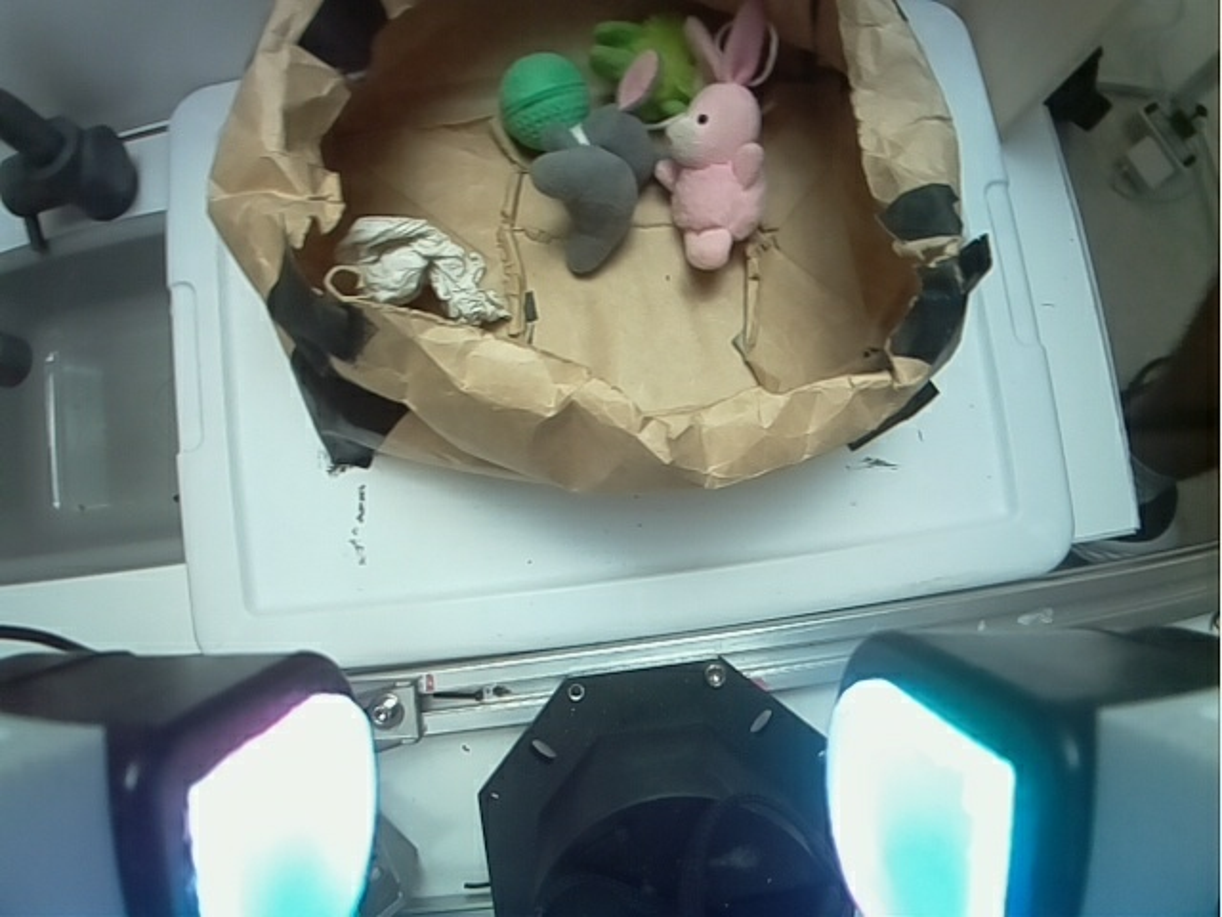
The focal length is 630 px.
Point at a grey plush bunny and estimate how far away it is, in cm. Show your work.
Pixel: (596, 170)
Opposite edges: (544, 134), (648, 177)
Span in pixels = √((648 - 544)² + (177 - 134)²) = 113 px
True span ≈ 5.0 cm
Depth = focal length × true span / span in pixels = 630 × 5.0 / 113 = 27.9 cm
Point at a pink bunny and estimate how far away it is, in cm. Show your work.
Pixel: (711, 172)
Opposite edges: (667, 133), (757, 135)
Span in pixels = √((757 - 667)² + (135 - 133)²) = 90 px
True span ≈ 3.8 cm
Depth = focal length × true span / span in pixels = 630 × 3.8 / 90 = 26.6 cm
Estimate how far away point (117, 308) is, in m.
0.32
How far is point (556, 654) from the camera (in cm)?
28.4
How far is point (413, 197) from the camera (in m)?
0.30
